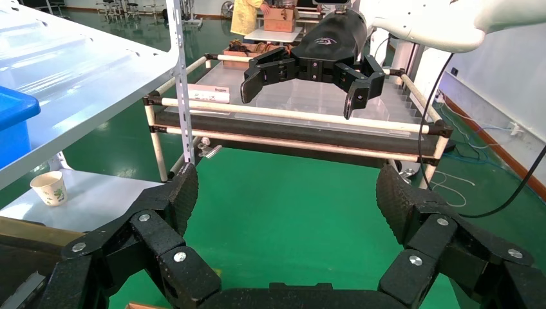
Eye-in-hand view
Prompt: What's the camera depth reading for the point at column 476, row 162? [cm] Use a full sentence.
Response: The depth at the point at column 476, row 162 is 214.9 centimeters.

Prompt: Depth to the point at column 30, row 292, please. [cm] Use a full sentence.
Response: The point at column 30, row 292 sits 53.8 centimeters from the camera.

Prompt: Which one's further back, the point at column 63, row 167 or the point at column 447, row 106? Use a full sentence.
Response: Checking the point at column 63, row 167 against the point at column 447, row 106, the farther from the camera turns out to be the point at column 447, row 106.

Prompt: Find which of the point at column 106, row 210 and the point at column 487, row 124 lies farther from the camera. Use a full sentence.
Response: Of the point at column 106, row 210 and the point at column 487, row 124, the more remote from the camera is the point at column 487, row 124.

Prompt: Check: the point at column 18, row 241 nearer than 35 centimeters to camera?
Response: no

